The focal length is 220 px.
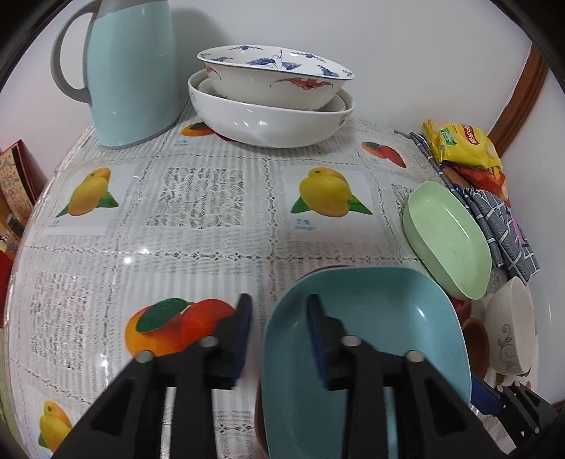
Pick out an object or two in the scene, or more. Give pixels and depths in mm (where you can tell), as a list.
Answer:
- white bowl (268,120): 162 mm
- light blue jug (130,70)
- light blue square plate (367,339)
- green plate (445,236): 218 mm
- patterned bowl (275,77): 142 mm

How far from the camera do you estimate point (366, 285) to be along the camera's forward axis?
13.7 cm

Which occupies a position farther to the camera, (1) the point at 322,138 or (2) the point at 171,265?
(1) the point at 322,138

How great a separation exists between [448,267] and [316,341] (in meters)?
0.211

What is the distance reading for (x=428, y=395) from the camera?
48 millimetres

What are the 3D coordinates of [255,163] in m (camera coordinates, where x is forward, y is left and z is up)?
(0.210, 0.024, 0.084)

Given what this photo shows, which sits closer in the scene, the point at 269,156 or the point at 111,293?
the point at 111,293

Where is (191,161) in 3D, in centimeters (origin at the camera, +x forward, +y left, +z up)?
(19.7, 8.9, 8.5)

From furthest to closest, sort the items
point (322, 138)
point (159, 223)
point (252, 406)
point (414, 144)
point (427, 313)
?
point (414, 144) > point (322, 138) > point (159, 223) > point (427, 313) > point (252, 406)

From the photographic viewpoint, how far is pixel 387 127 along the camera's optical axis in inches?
14.20

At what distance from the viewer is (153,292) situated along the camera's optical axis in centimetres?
13.0

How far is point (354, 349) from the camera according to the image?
0.236 feet

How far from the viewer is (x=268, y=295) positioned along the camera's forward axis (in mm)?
146

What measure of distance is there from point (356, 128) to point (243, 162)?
0.223 m

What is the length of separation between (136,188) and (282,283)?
0.159 meters

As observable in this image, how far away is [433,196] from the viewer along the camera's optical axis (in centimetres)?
23.3

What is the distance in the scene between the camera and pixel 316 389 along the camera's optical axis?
11.2 centimetres

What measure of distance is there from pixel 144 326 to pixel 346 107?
284 millimetres
